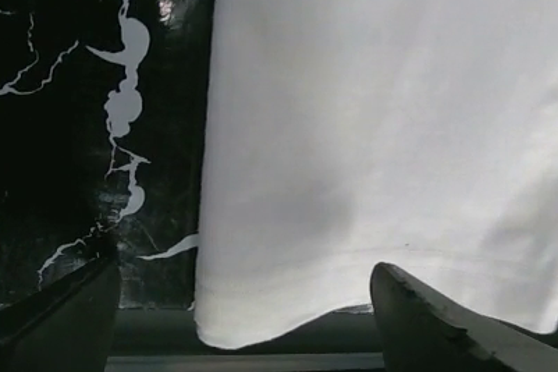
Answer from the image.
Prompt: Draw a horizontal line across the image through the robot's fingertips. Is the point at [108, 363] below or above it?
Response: Below

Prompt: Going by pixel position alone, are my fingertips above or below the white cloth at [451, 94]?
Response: Below

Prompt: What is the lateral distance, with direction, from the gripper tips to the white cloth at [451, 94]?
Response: Right by 58 millimeters

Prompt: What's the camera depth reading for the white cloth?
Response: 152 millimeters

